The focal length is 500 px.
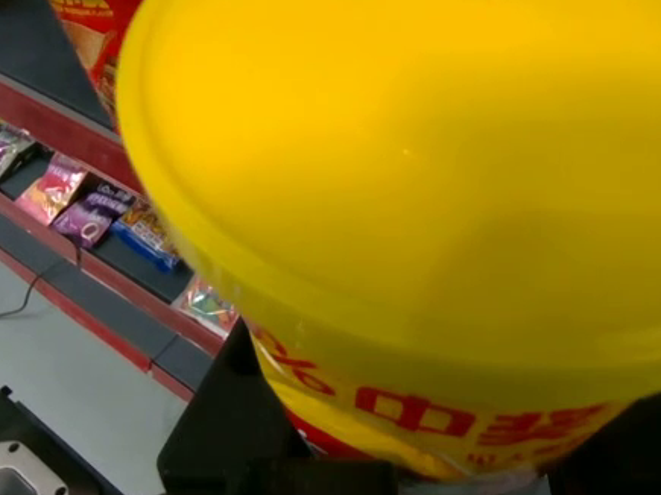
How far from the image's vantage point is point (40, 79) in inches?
19.42

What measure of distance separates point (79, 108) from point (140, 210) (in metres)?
0.476

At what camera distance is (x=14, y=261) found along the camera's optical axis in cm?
145.5

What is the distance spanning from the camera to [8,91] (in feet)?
1.621

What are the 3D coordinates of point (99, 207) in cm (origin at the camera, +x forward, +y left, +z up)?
(95.4, 42.1, 7.4)

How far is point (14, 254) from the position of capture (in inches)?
57.30

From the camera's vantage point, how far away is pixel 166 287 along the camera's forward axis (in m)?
0.843

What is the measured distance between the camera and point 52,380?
1.326 meters

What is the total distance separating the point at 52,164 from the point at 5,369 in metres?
0.669

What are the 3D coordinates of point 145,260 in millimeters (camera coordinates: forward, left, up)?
(881, 313, -22)

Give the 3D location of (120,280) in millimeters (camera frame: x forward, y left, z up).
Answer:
(884, 354, -56)

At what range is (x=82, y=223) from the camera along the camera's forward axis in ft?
3.078

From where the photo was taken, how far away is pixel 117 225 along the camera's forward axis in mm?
917

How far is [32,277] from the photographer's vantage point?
142.8 cm

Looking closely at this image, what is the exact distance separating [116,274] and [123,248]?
0.049 metres
